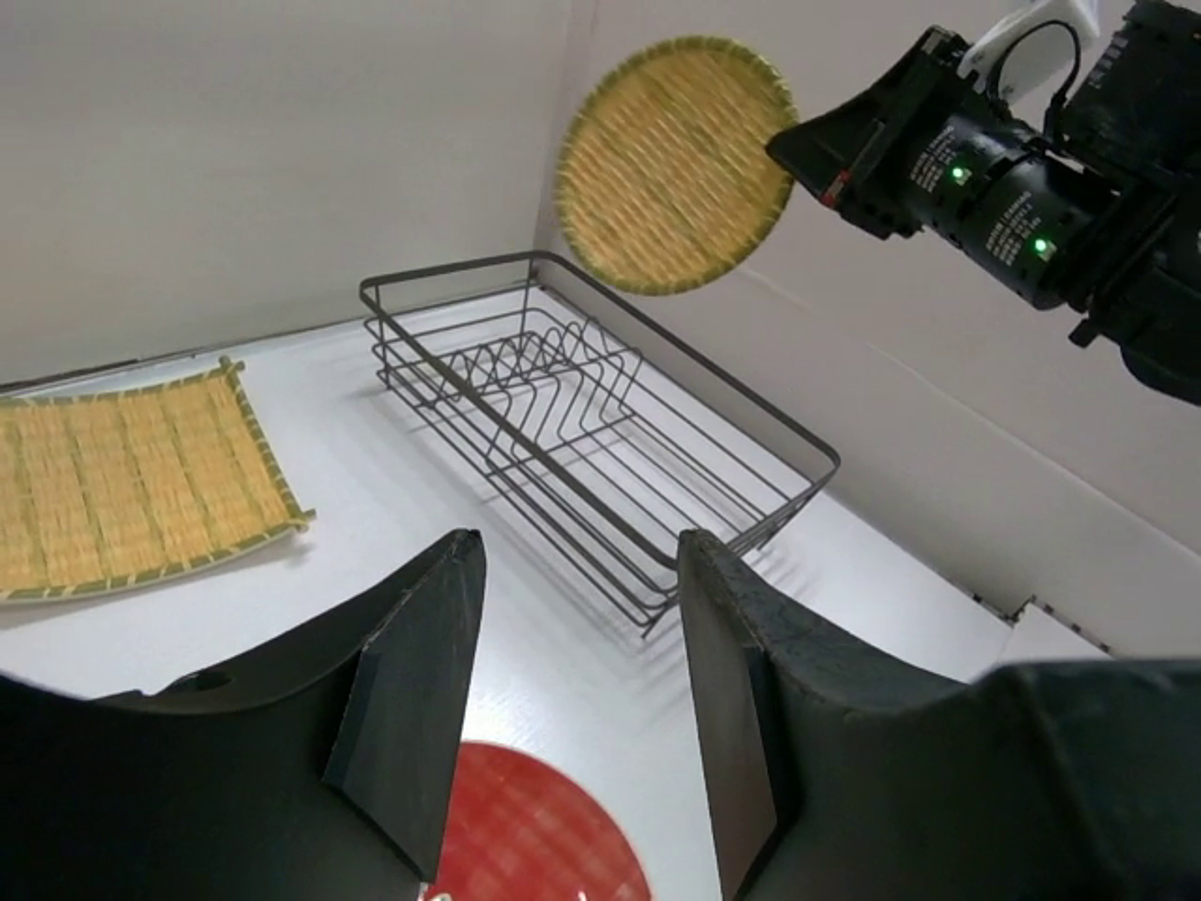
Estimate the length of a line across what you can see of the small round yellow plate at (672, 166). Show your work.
True size ≈ 17.2 cm
Edges: (667, 295), (681, 38)
Size in the image = √((681 − 667)² + (295 − 38)²) = 257 px
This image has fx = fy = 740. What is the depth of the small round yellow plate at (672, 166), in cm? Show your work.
Distance = focal length × true size / size in the image = 740 × 17.2 / 257 = 49.5 cm
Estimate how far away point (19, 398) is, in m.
0.573
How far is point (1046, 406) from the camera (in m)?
0.685
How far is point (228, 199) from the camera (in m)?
0.660
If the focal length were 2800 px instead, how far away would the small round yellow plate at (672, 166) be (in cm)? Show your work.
Distance = focal length × true size / size in the image = 2800 × 17.2 / 257 = 187.4 cm
